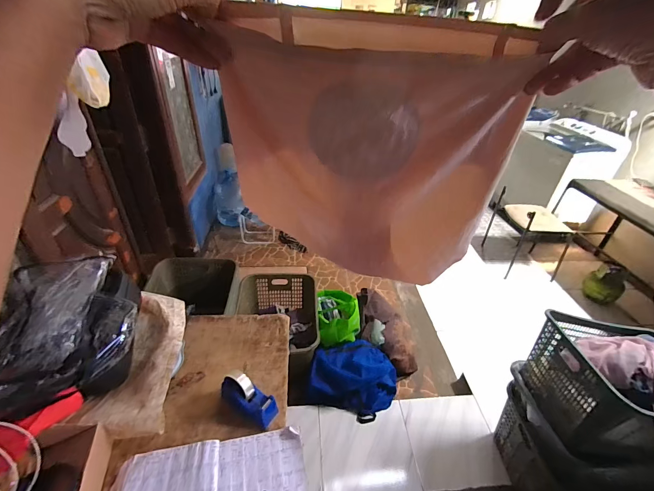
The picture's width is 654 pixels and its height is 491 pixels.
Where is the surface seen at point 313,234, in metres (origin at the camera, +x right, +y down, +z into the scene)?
(-0.013, -0.011, 0.347)

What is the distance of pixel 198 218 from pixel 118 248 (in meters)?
0.990

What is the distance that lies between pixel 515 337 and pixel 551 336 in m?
0.853

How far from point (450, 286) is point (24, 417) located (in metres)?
2.382

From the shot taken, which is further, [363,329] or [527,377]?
[363,329]

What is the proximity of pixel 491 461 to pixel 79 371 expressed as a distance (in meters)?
1.496

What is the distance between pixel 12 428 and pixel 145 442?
27.4 cm

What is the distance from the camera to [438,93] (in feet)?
0.871

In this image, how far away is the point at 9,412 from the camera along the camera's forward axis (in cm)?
64.7

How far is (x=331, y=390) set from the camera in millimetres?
1478

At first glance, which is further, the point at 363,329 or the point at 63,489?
the point at 363,329

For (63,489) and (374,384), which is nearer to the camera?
(63,489)

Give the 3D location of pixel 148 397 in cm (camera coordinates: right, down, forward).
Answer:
(-43.5, 37.5, 79.5)

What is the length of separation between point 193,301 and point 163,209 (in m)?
0.662

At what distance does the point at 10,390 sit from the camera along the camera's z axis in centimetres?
65.9

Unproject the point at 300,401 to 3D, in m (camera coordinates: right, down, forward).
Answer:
(-0.116, 0.712, 1.435)

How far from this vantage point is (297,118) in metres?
0.287

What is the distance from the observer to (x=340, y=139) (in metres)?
0.289

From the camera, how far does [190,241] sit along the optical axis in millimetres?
2247

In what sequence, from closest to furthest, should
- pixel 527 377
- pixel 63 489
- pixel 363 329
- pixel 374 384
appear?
pixel 63 489 < pixel 527 377 < pixel 374 384 < pixel 363 329

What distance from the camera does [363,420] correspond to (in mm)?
1443

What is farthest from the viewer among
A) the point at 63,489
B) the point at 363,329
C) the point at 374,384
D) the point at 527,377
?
the point at 363,329

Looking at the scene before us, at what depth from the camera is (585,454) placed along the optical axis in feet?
2.954
